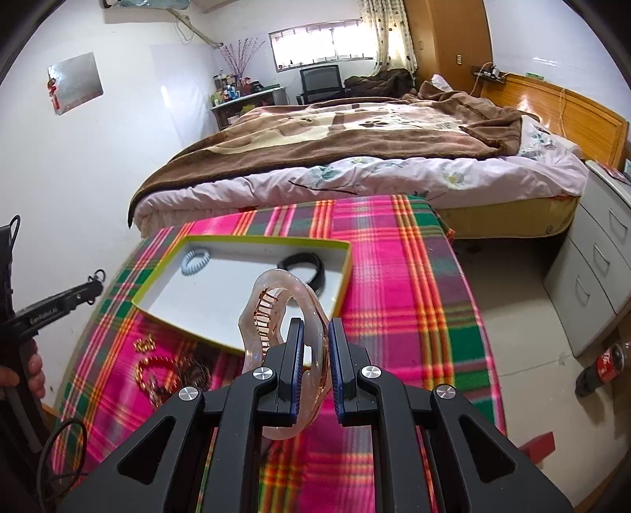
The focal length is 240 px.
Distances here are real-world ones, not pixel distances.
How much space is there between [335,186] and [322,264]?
0.401m

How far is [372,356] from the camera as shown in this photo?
20.9 cm

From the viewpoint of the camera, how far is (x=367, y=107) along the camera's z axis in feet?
4.605

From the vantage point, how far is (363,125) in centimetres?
97.4

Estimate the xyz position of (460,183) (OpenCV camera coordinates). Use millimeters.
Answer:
(407, -227, 560)

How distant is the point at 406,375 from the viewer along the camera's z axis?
0.617ft

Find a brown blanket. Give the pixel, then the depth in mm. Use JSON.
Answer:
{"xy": [355, 134], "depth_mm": 849}

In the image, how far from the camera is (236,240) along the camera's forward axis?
33.5 cm

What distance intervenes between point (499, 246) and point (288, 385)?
1.196 meters

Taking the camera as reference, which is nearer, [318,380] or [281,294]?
[318,380]

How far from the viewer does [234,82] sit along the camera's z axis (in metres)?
2.121

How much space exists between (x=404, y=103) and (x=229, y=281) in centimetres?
189.5

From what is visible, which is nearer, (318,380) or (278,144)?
(318,380)

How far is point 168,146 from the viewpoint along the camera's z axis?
5.180 ft

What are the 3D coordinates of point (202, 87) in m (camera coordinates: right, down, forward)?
(-1.174, -1.883, 1.855)

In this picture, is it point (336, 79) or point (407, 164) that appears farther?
point (336, 79)

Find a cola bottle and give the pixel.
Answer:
(601, 365)

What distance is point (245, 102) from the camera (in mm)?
2141

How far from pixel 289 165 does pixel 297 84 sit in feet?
7.468
